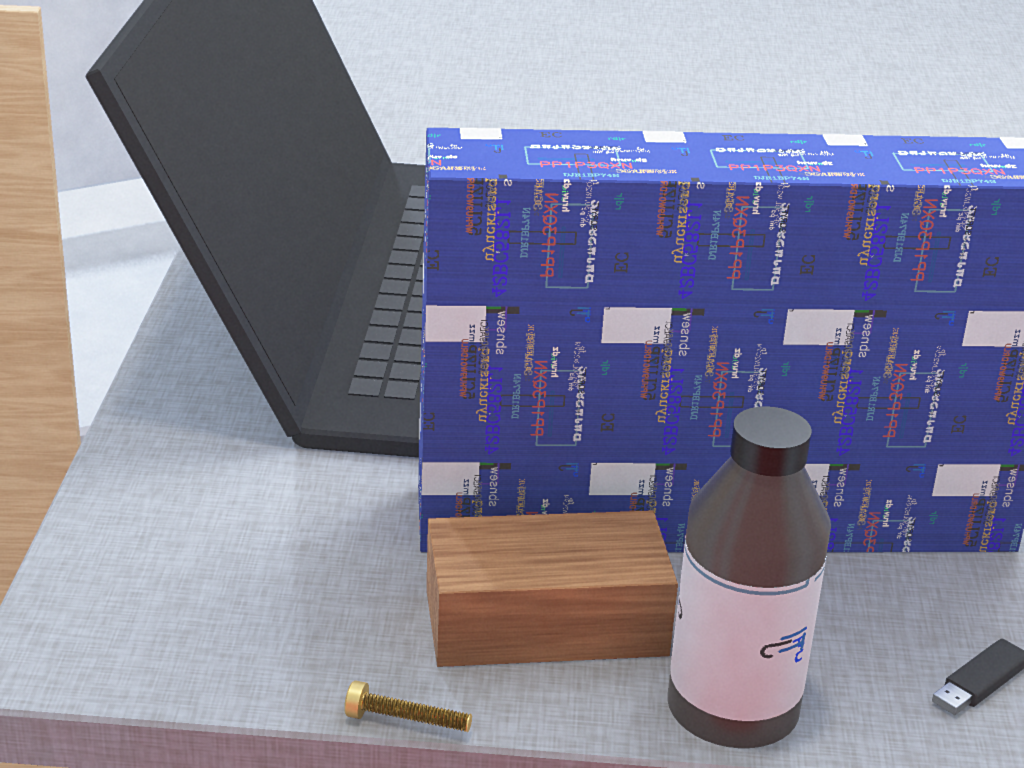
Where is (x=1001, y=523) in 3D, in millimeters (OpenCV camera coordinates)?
(234, 67, 863)

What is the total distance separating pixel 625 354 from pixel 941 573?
0.632ft

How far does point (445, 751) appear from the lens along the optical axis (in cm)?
74.0

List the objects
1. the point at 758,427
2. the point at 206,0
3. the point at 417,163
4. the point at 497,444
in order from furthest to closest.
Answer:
the point at 417,163 → the point at 206,0 → the point at 497,444 → the point at 758,427

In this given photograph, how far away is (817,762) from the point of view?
740 mm

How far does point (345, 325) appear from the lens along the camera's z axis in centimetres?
101.1

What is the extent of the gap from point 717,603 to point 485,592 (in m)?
0.105

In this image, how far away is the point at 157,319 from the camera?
1032 millimetres

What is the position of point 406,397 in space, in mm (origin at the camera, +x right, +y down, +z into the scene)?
(-55, 7, 946)

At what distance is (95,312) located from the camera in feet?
6.455

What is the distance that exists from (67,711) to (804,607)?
305 mm

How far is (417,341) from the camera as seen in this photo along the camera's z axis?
39.28 inches

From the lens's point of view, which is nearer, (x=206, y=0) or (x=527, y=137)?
(x=527, y=137)

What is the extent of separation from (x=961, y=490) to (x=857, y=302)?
11.9 centimetres

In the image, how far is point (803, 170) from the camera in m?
0.776

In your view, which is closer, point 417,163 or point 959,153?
point 959,153

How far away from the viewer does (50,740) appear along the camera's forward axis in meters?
0.751

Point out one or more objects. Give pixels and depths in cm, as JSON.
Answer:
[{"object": "block", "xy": [549, 588], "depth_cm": 76.6}, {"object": "box", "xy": [719, 312], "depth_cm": 79.4}]
